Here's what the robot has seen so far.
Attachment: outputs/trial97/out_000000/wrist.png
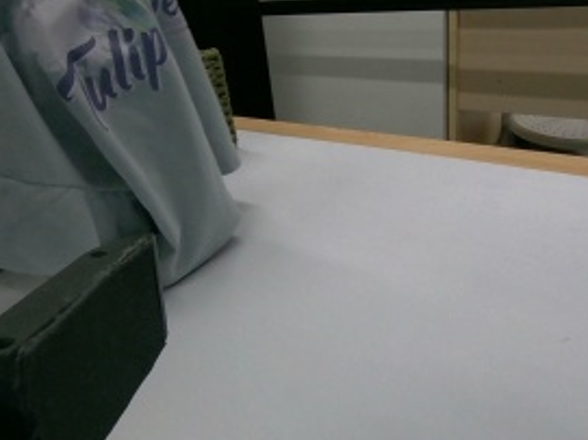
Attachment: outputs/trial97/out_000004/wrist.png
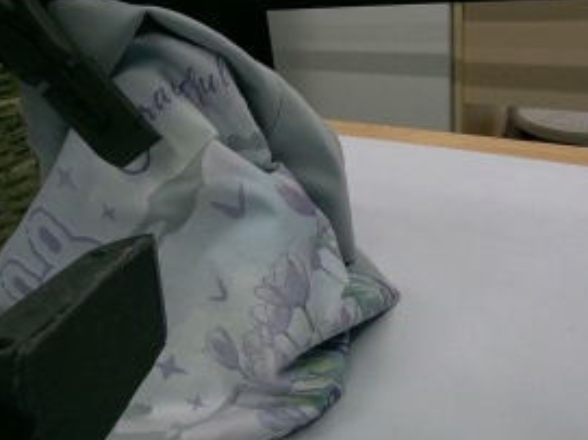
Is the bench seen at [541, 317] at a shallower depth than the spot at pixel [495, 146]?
yes

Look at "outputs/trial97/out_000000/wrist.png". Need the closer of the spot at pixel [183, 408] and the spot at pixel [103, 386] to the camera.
spot at pixel [103, 386]

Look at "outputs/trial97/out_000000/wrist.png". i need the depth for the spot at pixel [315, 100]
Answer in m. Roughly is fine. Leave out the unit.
1.84

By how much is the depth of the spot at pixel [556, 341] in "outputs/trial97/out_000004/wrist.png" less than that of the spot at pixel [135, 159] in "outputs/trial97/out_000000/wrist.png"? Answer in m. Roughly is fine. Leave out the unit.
0.07

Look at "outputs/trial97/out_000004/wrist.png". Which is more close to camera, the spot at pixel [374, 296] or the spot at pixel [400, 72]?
spot at pixel [374, 296]

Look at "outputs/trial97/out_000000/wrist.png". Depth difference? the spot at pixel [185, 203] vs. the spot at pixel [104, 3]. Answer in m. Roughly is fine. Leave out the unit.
0.05

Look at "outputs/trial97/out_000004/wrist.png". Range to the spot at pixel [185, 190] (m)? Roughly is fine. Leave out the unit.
0.23

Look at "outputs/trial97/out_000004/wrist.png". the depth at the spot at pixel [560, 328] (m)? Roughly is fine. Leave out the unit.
0.25

